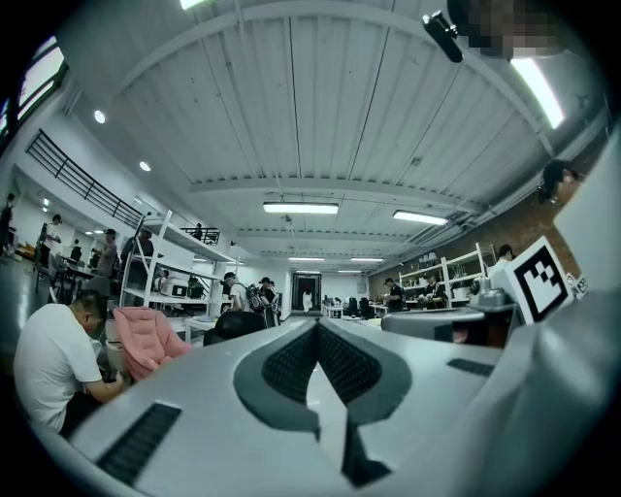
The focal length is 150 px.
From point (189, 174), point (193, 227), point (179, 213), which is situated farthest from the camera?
point (193, 227)

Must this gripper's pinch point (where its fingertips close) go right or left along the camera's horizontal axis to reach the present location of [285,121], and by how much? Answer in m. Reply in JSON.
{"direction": "left", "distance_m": 0.284}

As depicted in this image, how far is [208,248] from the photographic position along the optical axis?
6.740ft

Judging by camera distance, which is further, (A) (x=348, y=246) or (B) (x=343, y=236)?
(A) (x=348, y=246)

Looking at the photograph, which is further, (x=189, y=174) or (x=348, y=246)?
(x=348, y=246)

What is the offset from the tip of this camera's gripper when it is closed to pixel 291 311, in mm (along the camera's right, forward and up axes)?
(-713, 4753, -2177)

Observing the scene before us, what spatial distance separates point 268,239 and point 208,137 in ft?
9.587

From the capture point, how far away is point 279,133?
140.2cm

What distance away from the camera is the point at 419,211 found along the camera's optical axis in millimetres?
2564

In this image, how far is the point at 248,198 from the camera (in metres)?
2.546

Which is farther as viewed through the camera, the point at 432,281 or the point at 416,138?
the point at 432,281

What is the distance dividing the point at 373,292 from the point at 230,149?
564.4cm

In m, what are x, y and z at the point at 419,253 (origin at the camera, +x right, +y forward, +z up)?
(3.225, 3.821, -0.194)

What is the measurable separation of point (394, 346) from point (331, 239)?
380.8 cm

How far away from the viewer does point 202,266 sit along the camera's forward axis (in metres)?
5.462

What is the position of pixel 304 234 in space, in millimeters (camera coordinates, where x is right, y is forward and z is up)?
(-200, 3837, 341)

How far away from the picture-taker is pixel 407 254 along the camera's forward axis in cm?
423.3

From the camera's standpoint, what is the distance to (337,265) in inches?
193.48

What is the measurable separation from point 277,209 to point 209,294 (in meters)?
2.427

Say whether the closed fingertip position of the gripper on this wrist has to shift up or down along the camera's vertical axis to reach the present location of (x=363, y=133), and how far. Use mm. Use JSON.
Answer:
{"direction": "up", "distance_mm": 1328}

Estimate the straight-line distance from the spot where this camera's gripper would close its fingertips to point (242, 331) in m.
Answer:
0.935

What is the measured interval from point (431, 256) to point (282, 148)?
13.314 ft

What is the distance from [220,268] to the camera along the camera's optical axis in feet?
9.988

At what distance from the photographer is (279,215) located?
3100 millimetres

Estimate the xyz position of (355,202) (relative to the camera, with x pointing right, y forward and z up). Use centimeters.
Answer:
(80.3, 257.1, 82.7)

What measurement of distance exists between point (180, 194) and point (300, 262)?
384.6cm

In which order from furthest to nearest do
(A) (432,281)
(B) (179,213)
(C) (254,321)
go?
1. (B) (179,213)
2. (A) (432,281)
3. (C) (254,321)
